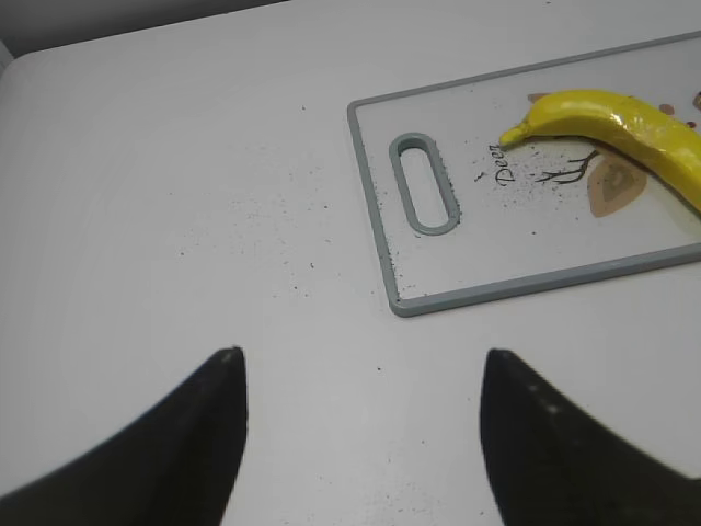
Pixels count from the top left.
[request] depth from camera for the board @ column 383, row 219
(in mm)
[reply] 412 millimetres.
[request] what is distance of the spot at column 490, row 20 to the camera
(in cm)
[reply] 55.0 centimetres.
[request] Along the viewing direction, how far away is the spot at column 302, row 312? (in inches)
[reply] 14.9 inches.
